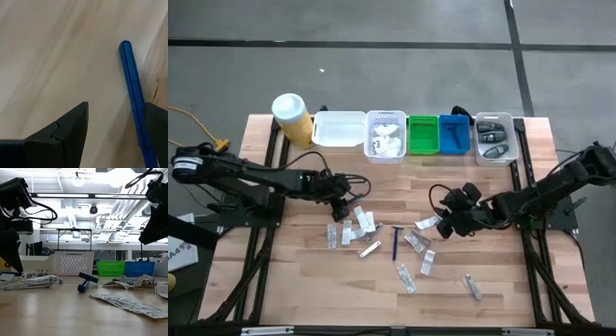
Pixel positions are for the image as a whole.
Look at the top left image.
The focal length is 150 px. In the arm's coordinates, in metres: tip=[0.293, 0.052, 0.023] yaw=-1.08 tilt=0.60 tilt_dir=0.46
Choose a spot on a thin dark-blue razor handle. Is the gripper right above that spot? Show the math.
Thin dark-blue razor handle: at (135, 93)
Where the gripper would land: (114, 112)
Error right in the picture ≈ 0.016 m
Error up in the picture ≈ 0.015 m
Picture right, in the arm's axes = (cos(yaw), sin(yaw)) = (cos(-1.08), sin(-1.08)) = (0.471, -0.882)
Picture up, in the arm's axes = (-sin(yaw), cos(yaw)) = (0.882, 0.471)
Move = error right × picture right + error up × picture up = 0.016 × (0.471, -0.882) + 0.015 × (0.882, 0.471) = (0.021, -0.007) m
New position = tip + move = (0.293, 0.052) + (0.021, -0.007) = (0.314, 0.045) m
Length of the move = √(0.021² + (-0.007)²) = 0.022 m
Lined up (within 0.02 m)? 0.022 ≥ 0.02, so no
